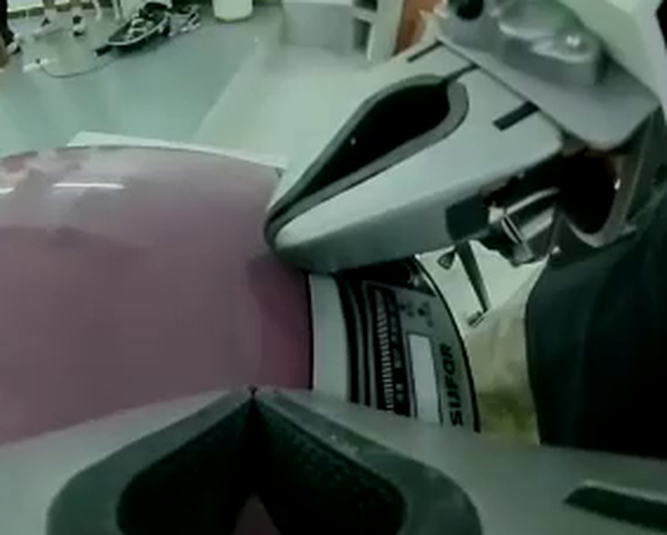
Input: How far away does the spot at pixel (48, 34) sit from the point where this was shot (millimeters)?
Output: about 1862 mm
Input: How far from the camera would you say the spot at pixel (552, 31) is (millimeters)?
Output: about 95 mm
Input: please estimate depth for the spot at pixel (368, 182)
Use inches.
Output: about 4.6 in
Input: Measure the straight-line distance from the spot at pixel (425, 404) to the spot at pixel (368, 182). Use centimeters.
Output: about 8.6 cm
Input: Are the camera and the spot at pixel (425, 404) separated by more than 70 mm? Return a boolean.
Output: true
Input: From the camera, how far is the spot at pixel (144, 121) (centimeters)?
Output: about 135.1 cm
